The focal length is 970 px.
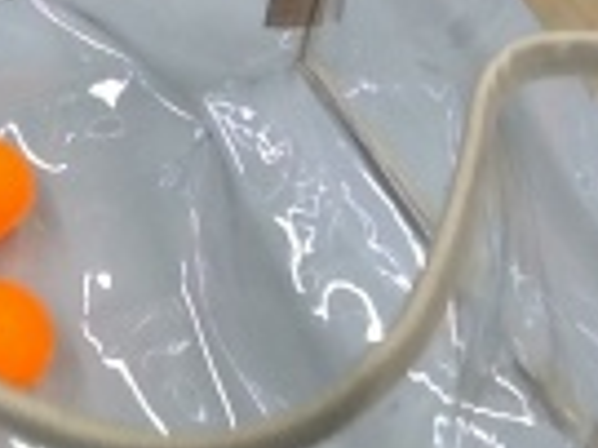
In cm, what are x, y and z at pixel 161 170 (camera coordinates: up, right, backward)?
(2.2, -5.7, -39.5)

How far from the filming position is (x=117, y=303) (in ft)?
1.172

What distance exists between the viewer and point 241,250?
38.4cm

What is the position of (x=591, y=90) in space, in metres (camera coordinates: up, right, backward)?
(0.062, 0.130, -0.475)

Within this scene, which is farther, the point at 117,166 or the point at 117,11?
the point at 117,11

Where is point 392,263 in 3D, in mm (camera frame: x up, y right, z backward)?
(-15, 34, -398)

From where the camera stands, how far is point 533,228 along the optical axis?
1.384 feet

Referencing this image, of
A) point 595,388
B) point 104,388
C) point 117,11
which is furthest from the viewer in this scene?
point 117,11

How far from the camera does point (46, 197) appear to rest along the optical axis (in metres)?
0.374

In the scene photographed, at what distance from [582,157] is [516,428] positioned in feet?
0.453

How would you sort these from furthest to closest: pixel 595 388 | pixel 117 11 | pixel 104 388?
pixel 117 11
pixel 595 388
pixel 104 388

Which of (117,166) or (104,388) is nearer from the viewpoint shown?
(104,388)

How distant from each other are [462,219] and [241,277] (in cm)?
22.9

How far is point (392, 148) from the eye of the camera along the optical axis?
0.428 m

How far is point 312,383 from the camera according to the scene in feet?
1.174

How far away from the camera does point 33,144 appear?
38.3 cm

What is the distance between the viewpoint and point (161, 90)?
1.360ft

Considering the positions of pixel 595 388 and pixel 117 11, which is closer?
pixel 595 388

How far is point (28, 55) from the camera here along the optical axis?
408 millimetres

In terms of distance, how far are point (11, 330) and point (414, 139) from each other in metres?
0.203

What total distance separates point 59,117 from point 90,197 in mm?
40

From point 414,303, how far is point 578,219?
0.306m

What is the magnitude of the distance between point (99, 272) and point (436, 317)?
0.786 ft
